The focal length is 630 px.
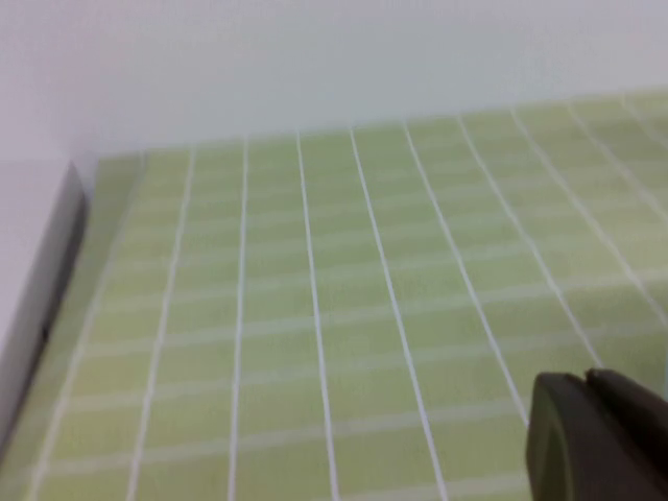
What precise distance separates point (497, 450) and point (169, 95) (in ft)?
1.508

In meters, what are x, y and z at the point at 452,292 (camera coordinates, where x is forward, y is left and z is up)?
(0.427, -0.078, -0.025)

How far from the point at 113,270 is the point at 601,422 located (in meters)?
0.452

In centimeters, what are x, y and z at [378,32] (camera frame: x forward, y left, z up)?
(59.4, -3.9, 20.8)

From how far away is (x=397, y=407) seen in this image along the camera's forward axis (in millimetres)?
350

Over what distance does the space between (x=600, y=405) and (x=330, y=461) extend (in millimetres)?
245

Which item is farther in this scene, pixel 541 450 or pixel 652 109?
pixel 652 109

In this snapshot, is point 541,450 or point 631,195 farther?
point 631,195

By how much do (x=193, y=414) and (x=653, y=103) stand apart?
1.746 feet

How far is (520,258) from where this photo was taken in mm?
451

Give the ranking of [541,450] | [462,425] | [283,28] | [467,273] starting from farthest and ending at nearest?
[283,28] > [467,273] > [462,425] > [541,450]

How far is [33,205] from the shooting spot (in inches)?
23.58

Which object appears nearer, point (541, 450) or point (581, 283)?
point (541, 450)

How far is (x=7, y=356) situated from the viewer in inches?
17.48

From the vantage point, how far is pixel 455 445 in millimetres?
326

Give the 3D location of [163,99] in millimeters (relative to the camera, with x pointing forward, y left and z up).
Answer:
(621, 168, 152)

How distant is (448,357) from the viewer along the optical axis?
378 millimetres

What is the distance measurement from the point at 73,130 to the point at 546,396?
624 millimetres

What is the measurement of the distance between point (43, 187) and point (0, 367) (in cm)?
25.0

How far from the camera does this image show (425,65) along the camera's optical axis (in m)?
0.616

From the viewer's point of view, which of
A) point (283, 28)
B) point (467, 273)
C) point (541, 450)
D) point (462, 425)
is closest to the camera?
point (541, 450)

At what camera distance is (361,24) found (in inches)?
23.18

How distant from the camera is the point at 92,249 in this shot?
52.3 cm
